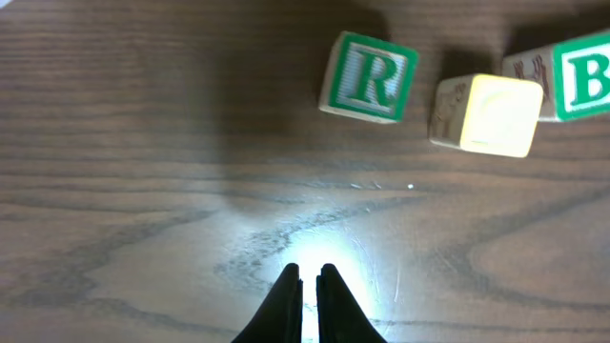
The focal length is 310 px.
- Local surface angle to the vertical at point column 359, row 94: 89 degrees
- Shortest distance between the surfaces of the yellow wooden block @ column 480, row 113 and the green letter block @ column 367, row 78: 22 millimetres
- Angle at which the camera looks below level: 79 degrees
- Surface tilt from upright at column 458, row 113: 2 degrees
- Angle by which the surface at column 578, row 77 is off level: 2 degrees
